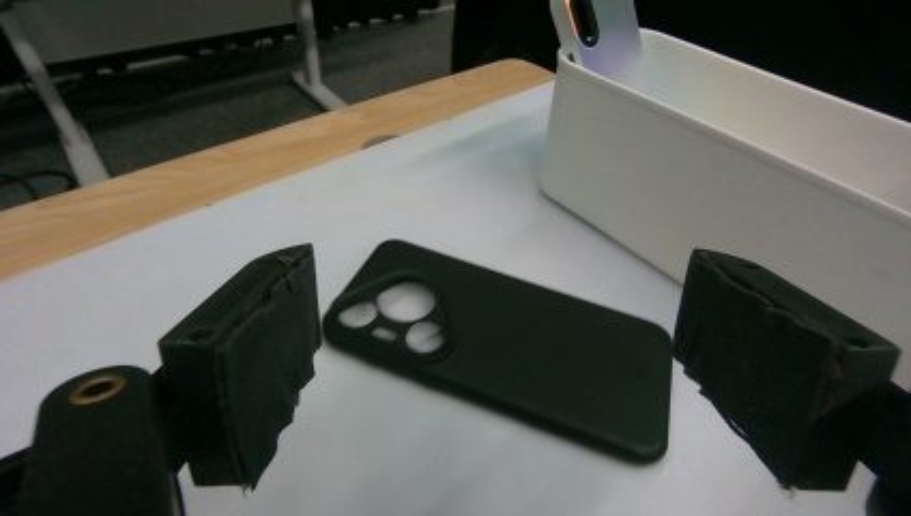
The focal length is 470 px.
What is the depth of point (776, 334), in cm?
7.4
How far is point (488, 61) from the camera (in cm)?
136.0
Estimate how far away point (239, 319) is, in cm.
7.1
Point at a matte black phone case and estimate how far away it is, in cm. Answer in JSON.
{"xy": [548, 357], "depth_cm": 21.9}
